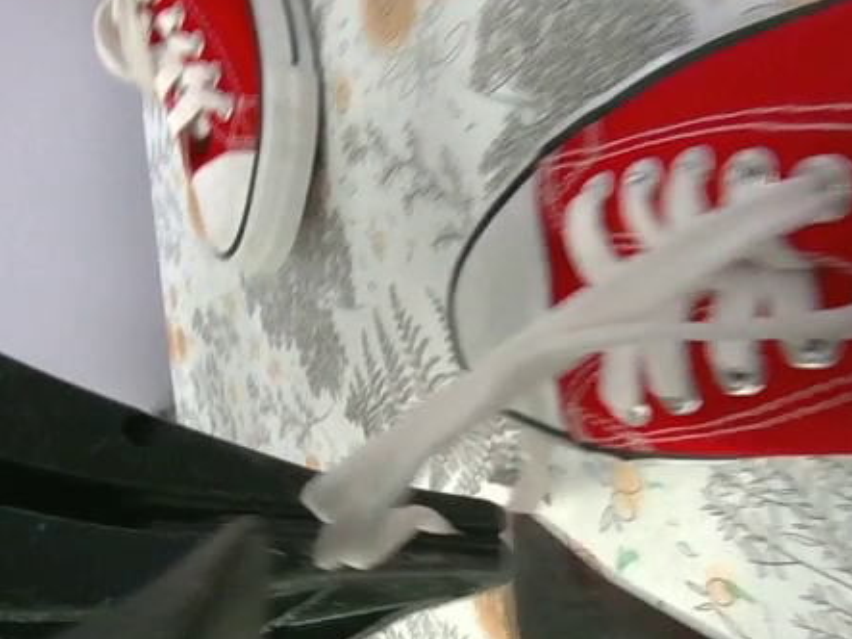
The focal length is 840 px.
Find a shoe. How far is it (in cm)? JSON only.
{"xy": [764, 276], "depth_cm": 13.5}
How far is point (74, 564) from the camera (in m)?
0.155
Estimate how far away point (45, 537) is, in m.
0.154
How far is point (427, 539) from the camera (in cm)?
17.2
